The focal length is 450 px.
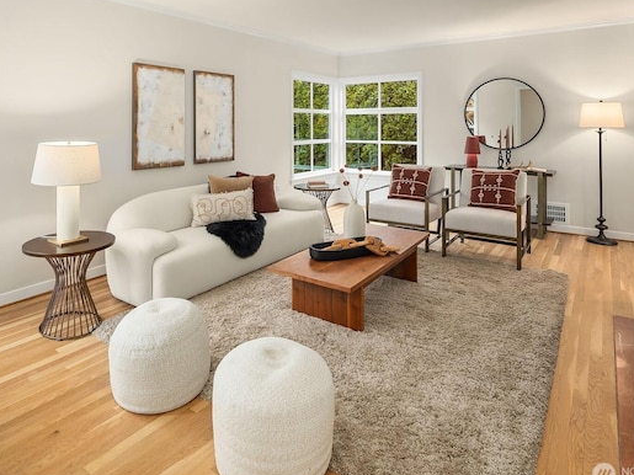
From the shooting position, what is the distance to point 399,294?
11.8ft

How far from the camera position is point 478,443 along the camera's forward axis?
1.90 metres

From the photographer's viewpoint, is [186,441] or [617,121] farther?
[617,121]

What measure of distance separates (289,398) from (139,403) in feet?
3.00

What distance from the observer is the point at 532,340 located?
9.31ft

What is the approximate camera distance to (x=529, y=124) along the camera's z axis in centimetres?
569

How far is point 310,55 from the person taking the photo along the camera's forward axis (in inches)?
256

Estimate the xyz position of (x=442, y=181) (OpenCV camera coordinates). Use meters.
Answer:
(1.47, -0.66, 5.34)

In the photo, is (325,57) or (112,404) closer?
(112,404)

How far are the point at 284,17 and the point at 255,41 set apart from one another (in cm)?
79

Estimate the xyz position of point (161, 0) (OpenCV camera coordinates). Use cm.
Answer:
(-142, -217, 409)

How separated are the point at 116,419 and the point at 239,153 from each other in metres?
3.84

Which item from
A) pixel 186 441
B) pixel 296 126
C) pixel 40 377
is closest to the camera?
pixel 186 441

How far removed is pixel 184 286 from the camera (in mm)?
3391

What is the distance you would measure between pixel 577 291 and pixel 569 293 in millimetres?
118

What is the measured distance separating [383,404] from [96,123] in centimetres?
334

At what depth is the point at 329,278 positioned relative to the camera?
9.47 feet

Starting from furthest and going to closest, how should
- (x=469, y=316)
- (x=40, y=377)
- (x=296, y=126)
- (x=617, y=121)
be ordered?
1. (x=296, y=126)
2. (x=617, y=121)
3. (x=469, y=316)
4. (x=40, y=377)

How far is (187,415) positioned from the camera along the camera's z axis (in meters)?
2.12

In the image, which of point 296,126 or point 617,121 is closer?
point 617,121

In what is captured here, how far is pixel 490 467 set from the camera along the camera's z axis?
1.77 metres

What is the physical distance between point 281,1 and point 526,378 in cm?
376

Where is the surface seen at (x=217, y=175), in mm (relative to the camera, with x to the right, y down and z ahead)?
(-1145, -714, 5173)
